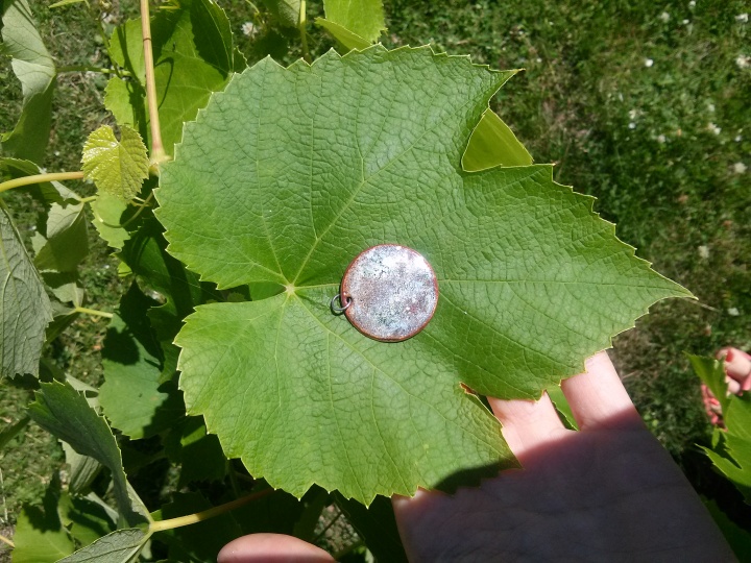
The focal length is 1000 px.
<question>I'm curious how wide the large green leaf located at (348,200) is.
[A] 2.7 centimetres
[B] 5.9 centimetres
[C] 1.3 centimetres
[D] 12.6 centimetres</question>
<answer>D</answer>
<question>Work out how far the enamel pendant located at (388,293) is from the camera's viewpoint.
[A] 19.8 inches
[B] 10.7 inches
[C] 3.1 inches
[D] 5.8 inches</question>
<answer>B</answer>
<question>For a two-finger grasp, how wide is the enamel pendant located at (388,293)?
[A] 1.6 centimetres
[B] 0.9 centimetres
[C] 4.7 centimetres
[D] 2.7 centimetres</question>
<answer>D</answer>
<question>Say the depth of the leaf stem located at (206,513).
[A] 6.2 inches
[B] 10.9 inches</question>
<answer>B</answer>
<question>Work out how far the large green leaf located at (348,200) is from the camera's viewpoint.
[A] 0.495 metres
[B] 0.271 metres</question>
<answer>B</answer>
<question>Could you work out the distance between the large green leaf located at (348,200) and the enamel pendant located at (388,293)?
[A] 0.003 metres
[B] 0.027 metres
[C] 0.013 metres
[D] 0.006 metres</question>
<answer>B</answer>
